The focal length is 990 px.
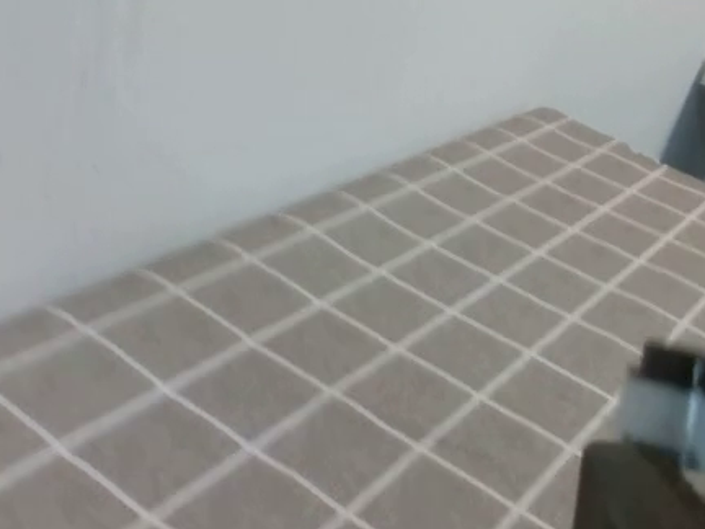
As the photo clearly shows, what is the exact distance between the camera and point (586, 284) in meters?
0.484

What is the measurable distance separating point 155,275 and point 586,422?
0.178 meters

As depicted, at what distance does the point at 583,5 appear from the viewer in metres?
0.687

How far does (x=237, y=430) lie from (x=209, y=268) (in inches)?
3.97

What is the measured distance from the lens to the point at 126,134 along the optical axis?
1.185 ft

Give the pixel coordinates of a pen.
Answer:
(681, 389)

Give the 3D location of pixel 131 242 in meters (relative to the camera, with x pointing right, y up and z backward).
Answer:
(-0.088, 0.009, -0.390)

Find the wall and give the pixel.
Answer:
(206,71)

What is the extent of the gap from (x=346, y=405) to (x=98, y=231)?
115mm

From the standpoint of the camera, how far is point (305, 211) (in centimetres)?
47.7

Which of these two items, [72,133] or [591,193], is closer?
[72,133]

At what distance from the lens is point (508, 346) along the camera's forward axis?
41.6 cm

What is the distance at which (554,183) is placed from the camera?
58.7 cm

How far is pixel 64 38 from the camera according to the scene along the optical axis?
317 mm

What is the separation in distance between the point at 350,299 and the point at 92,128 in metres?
0.131

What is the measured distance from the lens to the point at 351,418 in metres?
0.347

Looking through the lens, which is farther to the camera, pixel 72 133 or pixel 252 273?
pixel 252 273

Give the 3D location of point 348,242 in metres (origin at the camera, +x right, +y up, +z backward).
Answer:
(-0.002, 0.010, -0.460)

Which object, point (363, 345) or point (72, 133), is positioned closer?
point (72, 133)
